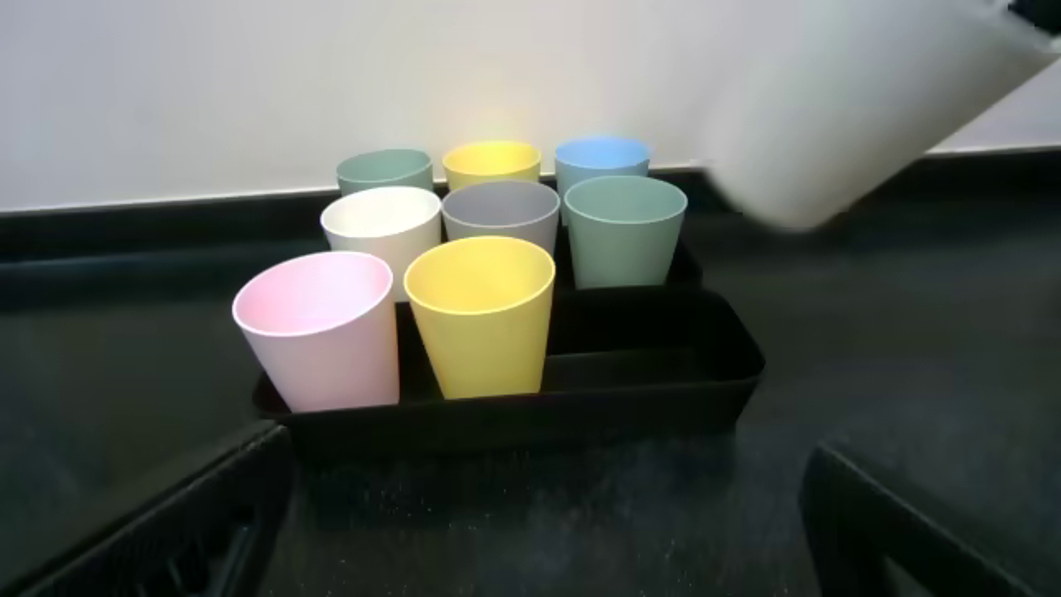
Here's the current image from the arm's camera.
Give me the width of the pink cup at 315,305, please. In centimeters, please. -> 6.6 cm
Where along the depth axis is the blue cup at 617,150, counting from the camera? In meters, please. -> 0.443 m
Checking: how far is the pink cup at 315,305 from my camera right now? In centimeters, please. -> 28.5 cm
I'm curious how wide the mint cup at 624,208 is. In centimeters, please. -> 6.7 cm
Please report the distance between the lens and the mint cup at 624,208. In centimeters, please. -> 36.6 cm
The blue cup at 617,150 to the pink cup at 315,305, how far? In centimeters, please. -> 27.7 cm
